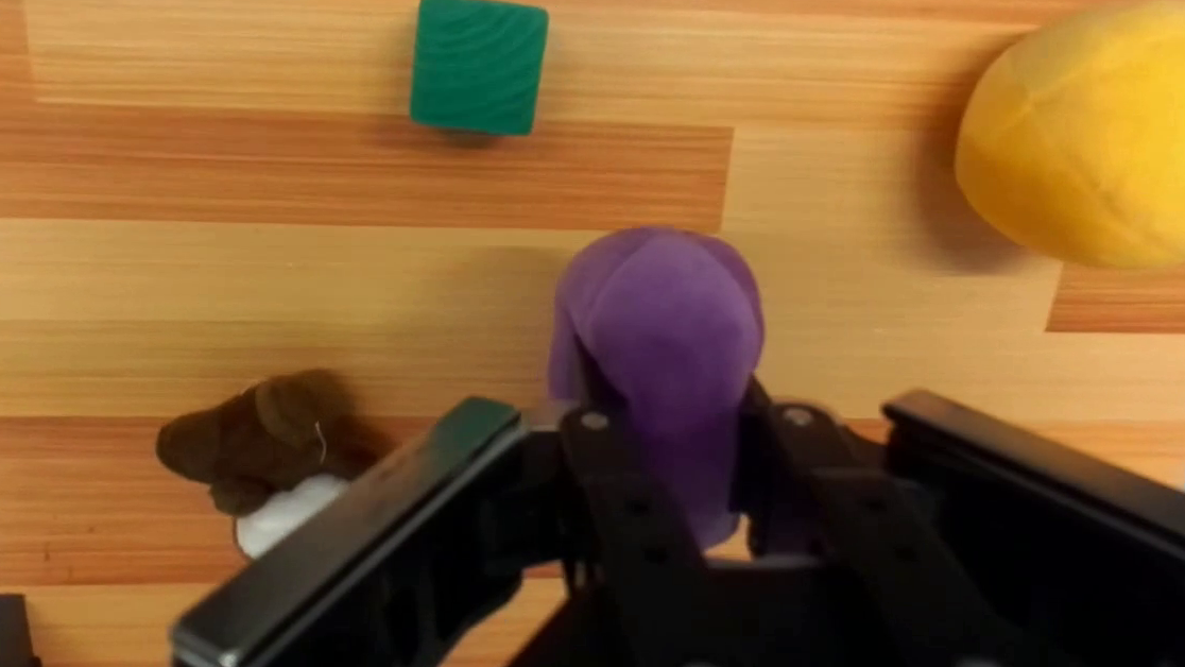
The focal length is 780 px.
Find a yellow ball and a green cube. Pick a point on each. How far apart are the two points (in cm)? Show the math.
Yellow ball: pixel (1099, 134), depth ≈ 18.3 cm
Green cube: pixel (479, 65), depth ≈ 18.3 cm
Offset across the image ≈ 14.6 cm
Depth offset = 18.3 - 18.3 = 0.0 cm
Total distance = √(offset across the image² + depth offset²) = √(14.6² + 0.0²) = 14.6 cm
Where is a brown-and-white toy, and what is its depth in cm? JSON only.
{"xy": [272, 444], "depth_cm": 22.1}
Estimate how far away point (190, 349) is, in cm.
23.5
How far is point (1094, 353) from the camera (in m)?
0.260
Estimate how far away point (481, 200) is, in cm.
22.7
